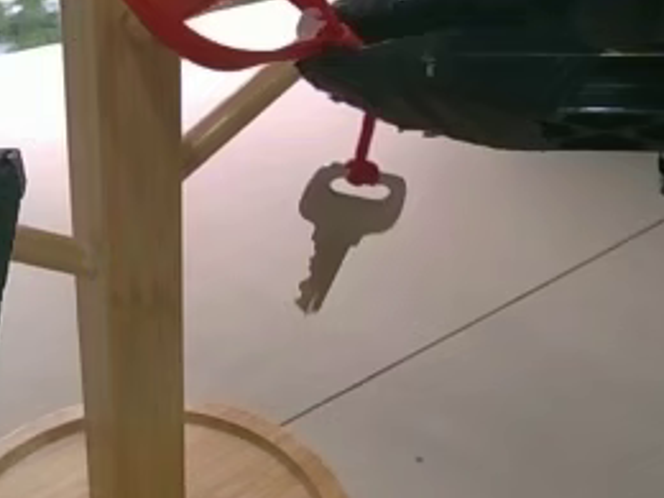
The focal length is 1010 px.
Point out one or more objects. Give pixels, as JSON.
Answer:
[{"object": "small dark key", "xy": [338, 228]}]

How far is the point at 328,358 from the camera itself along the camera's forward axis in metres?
0.387

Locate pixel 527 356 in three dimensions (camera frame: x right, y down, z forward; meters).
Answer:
(0.074, 0.040, 0.397)

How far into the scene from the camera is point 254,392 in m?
0.365

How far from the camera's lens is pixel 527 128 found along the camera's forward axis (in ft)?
0.619

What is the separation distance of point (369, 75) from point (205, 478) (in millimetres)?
158

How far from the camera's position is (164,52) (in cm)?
20.5

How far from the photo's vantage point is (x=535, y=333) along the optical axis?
0.412 meters

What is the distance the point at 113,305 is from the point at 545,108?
0.370 ft

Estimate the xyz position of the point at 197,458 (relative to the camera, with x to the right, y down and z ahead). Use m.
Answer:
(-0.042, 0.064, 0.318)

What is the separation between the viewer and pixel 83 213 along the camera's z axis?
0.229m

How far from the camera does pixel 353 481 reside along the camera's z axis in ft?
1.082

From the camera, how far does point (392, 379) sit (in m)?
0.380
